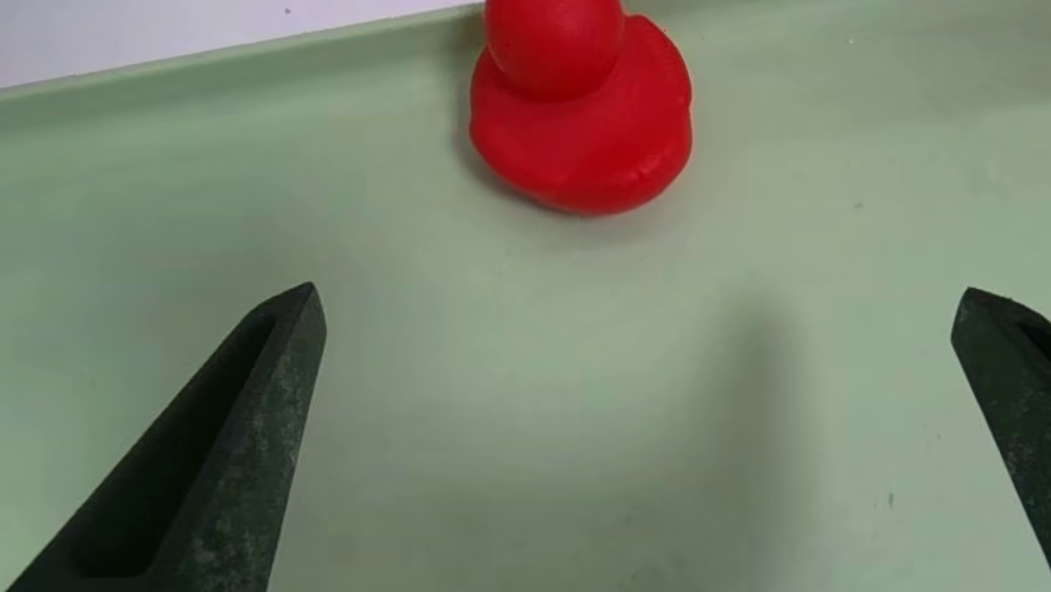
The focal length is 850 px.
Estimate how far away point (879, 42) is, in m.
0.199
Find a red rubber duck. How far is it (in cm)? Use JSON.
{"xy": [583, 82], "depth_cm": 16.6}
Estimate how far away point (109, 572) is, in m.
0.076
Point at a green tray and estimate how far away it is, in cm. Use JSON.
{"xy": [664, 570], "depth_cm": 16.7}
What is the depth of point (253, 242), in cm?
18.9
